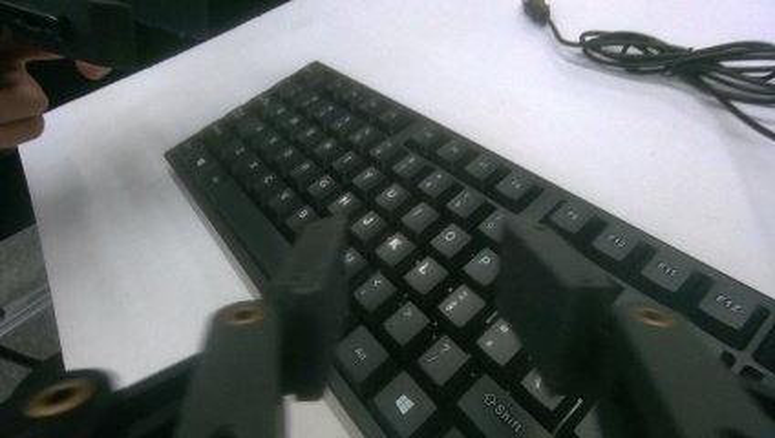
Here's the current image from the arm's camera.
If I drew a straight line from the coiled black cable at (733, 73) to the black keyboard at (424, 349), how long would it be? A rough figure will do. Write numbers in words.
Twenty-three centimetres

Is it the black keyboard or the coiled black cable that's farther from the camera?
The coiled black cable

